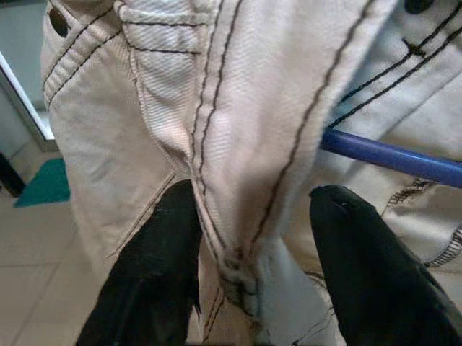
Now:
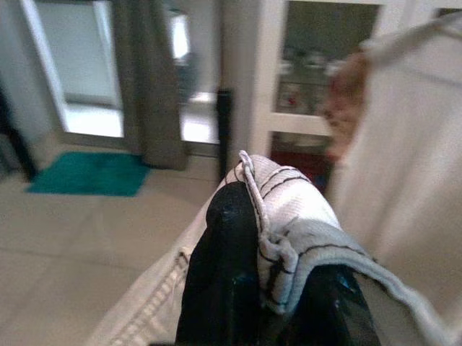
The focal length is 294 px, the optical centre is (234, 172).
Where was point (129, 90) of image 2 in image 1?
hidden
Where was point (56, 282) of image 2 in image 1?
[60, 288]
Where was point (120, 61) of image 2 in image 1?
hidden
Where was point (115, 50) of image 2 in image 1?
hidden
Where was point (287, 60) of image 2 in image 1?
hidden
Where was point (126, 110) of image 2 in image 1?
hidden
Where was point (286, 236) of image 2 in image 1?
on the gripper
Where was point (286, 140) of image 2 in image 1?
hidden
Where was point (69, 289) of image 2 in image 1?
[74, 292]
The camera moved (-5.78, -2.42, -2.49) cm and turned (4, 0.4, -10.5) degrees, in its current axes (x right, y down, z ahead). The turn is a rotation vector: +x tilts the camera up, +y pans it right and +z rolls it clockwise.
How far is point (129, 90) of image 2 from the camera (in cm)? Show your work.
In image 1: hidden, so can't triangulate
Depth by eye ≈ 112.9 cm
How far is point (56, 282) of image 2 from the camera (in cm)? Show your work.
In image 1: (60, 288)
Lens distortion: small
Corrected for the turn = (60, 288) rotated by (-4, -0.4, 10.5) degrees = (32, 277)
Parallax in x = 32 - 56 = -24 px
Pixels from centre = 32 - 234 = -202 px
Depth = (focal length * move right - pixels from centre * move ahead) / parallax = (294 * (-5.78) - (-202) * (-2.49)) / (-24) = (-1699.32 - 502.98) / (-24) = -2202.3 / (-24) = 91.8 cm
